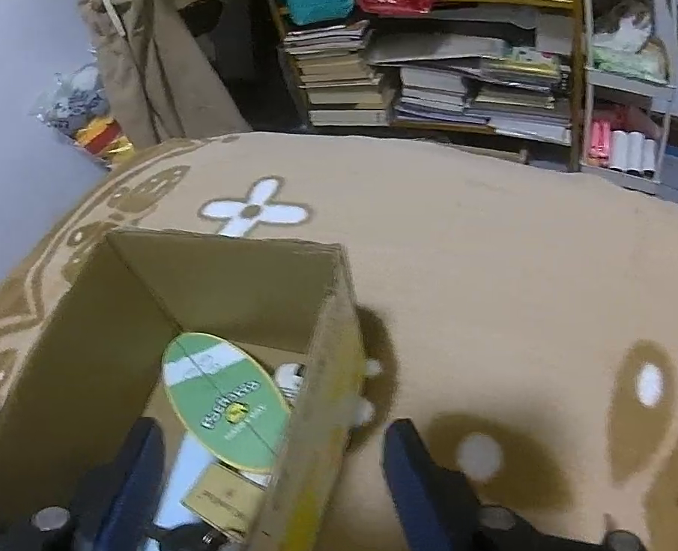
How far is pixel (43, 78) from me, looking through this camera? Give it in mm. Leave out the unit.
975
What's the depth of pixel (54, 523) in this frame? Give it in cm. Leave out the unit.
6.3
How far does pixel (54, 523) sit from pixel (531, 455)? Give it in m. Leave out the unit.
0.229
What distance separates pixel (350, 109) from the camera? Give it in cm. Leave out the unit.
107.3
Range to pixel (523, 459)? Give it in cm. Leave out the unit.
22.1
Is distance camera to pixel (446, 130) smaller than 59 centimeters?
no
